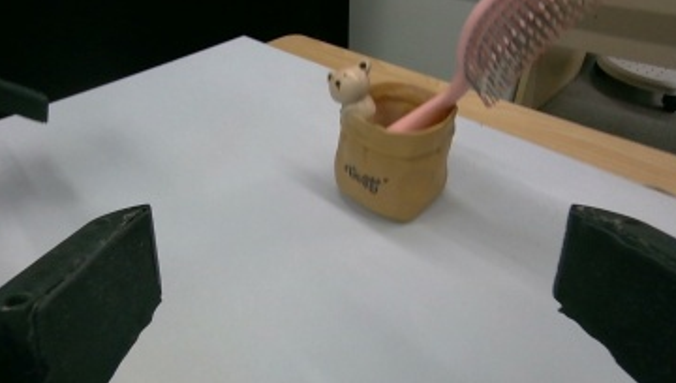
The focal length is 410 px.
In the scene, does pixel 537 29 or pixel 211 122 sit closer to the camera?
pixel 537 29

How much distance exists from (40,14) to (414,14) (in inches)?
46.91

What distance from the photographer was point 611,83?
173.1 cm

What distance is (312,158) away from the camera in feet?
1.203

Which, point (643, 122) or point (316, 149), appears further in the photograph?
point (643, 122)

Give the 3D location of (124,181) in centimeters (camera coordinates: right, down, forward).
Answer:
(-18.8, -0.9, 35.0)

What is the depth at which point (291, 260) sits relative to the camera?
10.82 inches

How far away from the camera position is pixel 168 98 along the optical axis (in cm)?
47.2

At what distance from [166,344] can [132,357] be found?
1.9 cm

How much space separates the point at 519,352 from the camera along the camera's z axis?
22.1 centimetres

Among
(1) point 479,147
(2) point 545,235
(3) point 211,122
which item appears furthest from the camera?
(3) point 211,122

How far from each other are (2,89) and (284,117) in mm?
242

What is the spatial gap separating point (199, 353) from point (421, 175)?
0.174 m

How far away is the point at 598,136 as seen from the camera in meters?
0.413

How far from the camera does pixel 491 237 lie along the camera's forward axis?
0.286m

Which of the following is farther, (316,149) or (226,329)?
(316,149)

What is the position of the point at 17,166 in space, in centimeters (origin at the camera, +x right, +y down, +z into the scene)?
(-30.7, -2.4, 37.3)

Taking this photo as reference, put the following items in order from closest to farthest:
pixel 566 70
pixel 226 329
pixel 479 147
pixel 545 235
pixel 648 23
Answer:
pixel 226 329 → pixel 545 235 → pixel 479 147 → pixel 648 23 → pixel 566 70

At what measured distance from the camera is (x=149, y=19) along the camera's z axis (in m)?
1.233

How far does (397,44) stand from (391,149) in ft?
4.980

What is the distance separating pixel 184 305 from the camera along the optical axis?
249 mm

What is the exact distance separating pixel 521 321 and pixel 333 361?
109 mm

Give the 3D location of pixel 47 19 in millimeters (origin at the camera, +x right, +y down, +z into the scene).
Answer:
(-765, -454, 1030)
